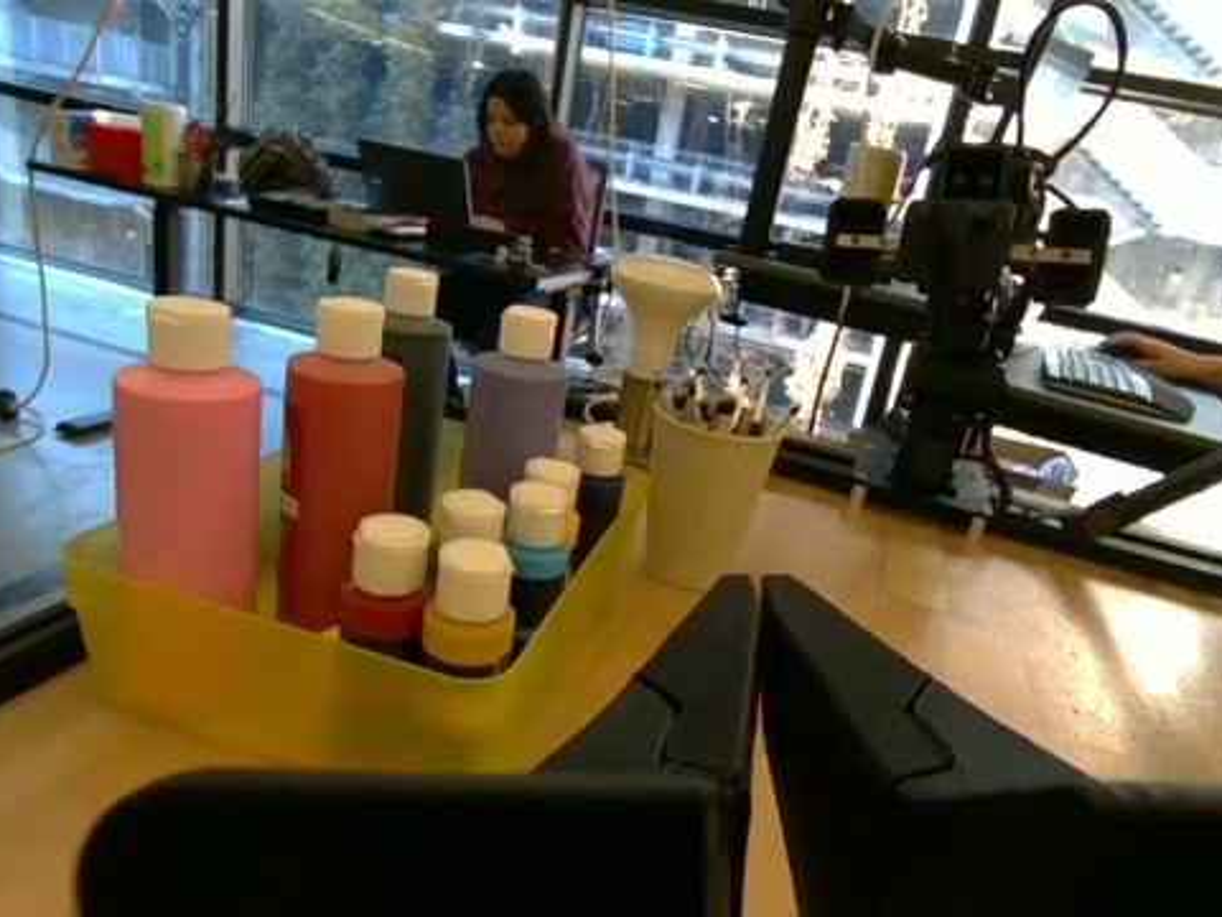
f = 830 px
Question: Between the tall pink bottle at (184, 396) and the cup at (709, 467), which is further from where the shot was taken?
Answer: cup

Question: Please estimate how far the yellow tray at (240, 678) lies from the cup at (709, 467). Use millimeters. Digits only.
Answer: 271

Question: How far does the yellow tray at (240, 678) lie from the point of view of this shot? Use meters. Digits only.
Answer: 0.308

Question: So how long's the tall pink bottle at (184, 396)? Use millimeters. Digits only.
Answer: 110

